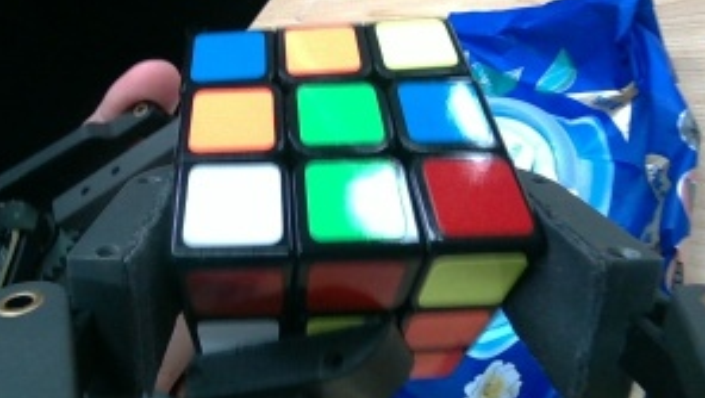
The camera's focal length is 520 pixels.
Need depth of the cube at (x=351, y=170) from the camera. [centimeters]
7.9 centimeters.

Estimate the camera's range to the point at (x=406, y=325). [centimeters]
8.8 centimeters.

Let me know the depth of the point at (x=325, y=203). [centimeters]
7.5 centimeters.

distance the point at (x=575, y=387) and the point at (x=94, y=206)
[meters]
0.117 meters.

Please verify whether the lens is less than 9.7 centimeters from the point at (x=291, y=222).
Yep.

